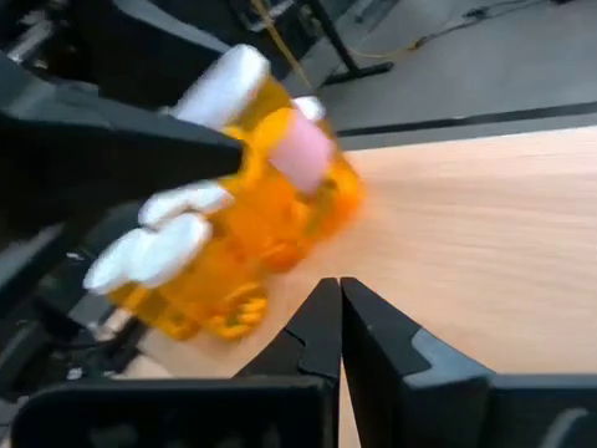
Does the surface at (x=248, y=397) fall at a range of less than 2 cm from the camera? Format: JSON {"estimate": false}
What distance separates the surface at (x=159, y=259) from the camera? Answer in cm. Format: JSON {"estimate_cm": 20.2}
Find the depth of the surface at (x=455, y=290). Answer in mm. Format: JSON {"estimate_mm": 162}
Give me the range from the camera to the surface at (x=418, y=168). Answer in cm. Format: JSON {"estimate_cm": 23.1}
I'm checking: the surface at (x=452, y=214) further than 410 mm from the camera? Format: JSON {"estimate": false}
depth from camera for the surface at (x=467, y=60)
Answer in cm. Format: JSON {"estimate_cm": 240.9}
